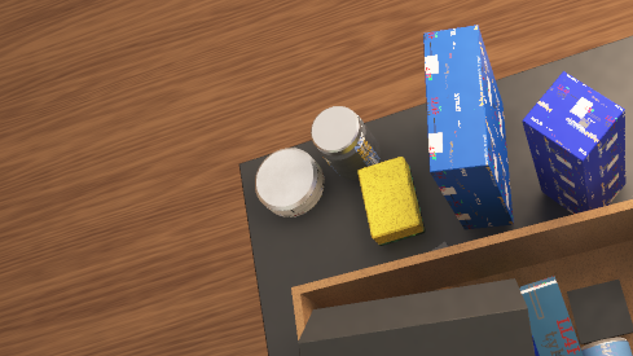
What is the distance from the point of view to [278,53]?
75.64 inches

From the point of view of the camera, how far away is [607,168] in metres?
0.843

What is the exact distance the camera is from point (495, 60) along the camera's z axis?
173.0 cm

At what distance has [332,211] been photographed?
1062 millimetres

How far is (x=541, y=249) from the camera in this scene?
0.896 meters

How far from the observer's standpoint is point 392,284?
3.048 feet

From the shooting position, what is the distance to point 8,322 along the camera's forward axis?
6.254 feet

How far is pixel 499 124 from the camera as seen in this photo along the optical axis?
3.113 feet
